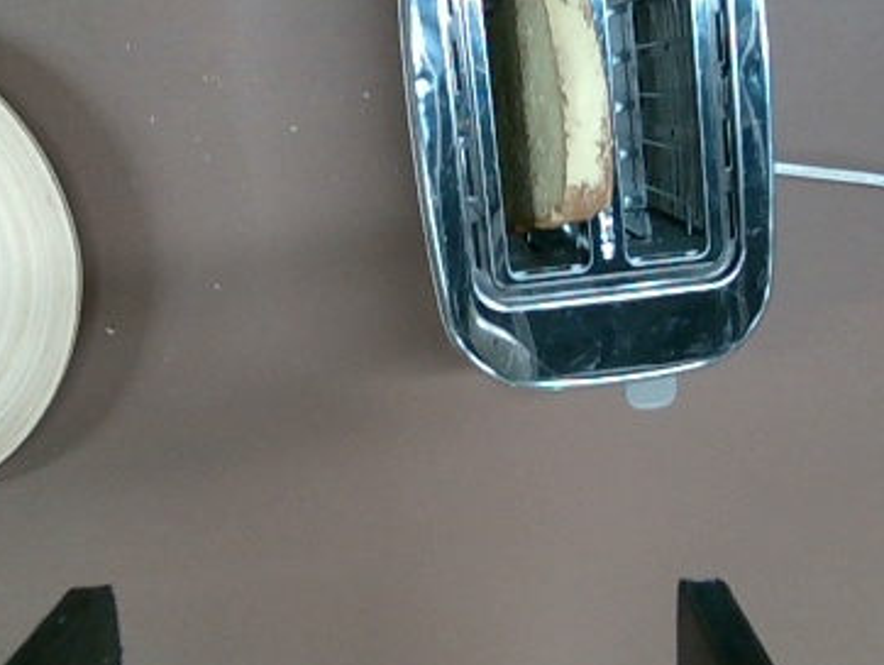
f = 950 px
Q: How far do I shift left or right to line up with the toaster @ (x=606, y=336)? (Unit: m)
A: right 0.076
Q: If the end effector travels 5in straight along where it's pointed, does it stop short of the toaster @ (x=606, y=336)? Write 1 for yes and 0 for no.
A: 1
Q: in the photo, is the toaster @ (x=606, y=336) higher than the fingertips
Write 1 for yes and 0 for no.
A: 1
